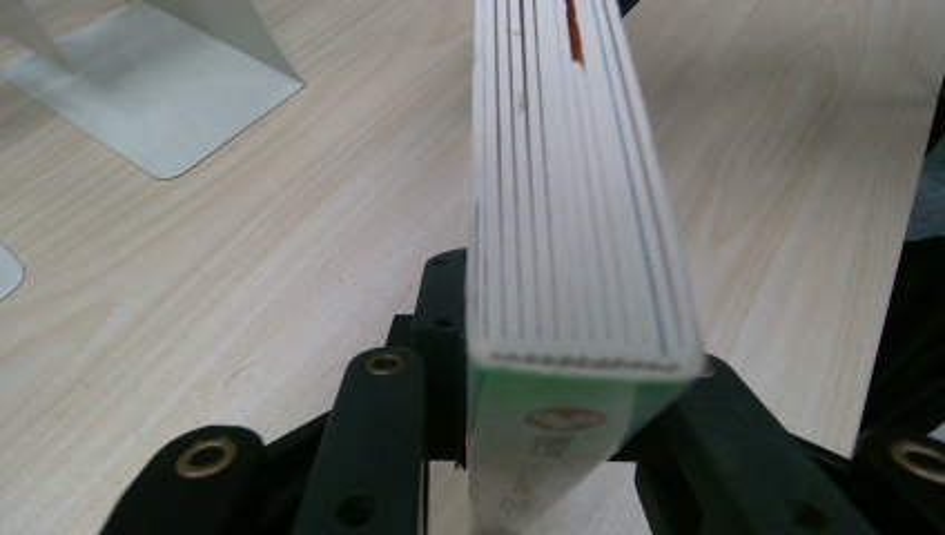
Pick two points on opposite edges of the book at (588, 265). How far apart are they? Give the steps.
Actual span ≈ 2.2 cm
Endpoints: (470, 267), (684, 264)
Span in the image = √((684 − 470)² + (267 − 264)²) = 214 px
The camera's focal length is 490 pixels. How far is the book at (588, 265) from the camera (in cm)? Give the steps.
Distance = focal length × actual span ÷ span in the image = 490 × 2.2 ÷ 214 = 5.0 cm
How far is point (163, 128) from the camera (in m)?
0.228
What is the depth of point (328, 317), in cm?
17.7
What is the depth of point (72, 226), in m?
0.196
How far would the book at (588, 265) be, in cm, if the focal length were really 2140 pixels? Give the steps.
Distance = focal length × actual span ÷ span in the image = 2140 × 2.2 ÷ 214 = 22.0 cm
